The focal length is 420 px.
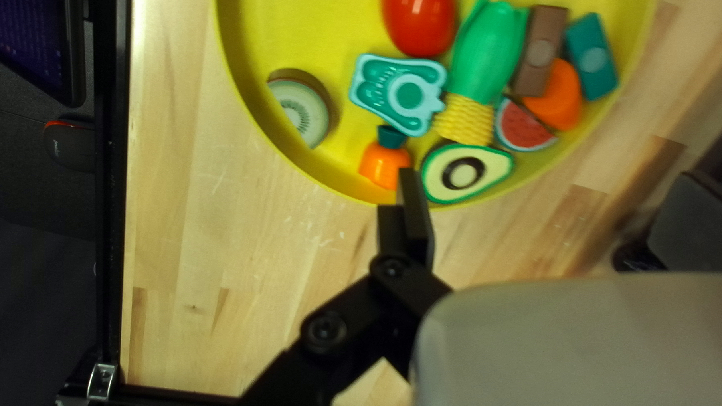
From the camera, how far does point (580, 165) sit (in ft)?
1.07

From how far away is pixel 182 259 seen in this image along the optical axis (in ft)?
1.16

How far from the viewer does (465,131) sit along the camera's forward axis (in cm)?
26.2

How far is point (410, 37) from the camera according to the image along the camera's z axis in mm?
243

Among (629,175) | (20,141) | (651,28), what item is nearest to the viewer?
(651,28)

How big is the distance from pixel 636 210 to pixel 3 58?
1.569 feet

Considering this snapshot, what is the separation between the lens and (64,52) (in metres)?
0.24

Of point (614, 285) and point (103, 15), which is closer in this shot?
point (614, 285)

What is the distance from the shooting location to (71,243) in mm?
987

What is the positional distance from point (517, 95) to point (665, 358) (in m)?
0.22

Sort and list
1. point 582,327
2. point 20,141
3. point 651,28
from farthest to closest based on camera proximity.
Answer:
point 20,141, point 651,28, point 582,327

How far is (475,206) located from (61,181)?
1.758ft

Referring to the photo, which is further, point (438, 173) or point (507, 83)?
point (438, 173)

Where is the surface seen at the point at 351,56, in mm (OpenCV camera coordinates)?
(-6, -93, 267)

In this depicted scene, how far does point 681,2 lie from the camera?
0.26 m

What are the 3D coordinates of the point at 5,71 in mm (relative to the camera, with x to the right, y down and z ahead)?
(-405, -150, 482)

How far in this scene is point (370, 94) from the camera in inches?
10.32

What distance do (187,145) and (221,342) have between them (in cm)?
20.8

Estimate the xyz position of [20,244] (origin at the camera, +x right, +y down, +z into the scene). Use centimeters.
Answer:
(-75.3, 9.3, 94.4)

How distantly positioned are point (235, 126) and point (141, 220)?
0.371ft

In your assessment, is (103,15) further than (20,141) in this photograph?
No

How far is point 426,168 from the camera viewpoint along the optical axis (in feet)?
0.94

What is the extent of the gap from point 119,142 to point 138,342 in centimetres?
20.9
